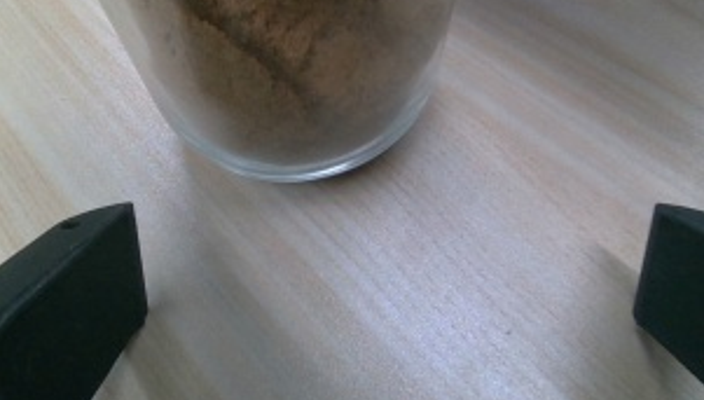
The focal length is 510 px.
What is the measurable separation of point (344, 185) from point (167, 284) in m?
0.051

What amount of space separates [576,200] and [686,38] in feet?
0.246

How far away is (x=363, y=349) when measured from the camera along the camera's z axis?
4.65 inches

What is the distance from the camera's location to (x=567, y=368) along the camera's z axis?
4.62 inches

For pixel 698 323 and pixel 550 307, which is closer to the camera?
pixel 698 323

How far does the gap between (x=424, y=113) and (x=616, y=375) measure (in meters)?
0.082

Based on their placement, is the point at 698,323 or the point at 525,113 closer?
the point at 698,323

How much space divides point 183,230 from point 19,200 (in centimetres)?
4.6

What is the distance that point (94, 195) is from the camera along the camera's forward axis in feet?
0.440

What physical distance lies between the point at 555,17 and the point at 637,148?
0.052 m

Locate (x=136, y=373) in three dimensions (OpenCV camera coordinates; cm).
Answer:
(-4.9, 3.9, 11.4)

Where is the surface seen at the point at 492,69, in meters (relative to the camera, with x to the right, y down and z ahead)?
(0.043, -0.040, 0.155)

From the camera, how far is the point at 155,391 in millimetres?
113

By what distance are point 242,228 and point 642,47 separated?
0.135 meters

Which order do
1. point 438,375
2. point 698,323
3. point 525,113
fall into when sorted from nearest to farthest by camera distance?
1. point 698,323
2. point 438,375
3. point 525,113

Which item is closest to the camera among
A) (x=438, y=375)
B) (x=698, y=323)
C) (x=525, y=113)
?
(x=698, y=323)

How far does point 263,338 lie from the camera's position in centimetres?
11.9

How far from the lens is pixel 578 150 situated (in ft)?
0.470

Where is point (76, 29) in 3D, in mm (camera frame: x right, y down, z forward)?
(-89, -55, 160)

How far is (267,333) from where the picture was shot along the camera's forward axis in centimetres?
11.9

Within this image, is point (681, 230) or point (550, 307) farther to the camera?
point (550, 307)

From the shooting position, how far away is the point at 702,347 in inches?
3.11

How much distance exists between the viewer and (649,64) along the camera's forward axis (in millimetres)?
158
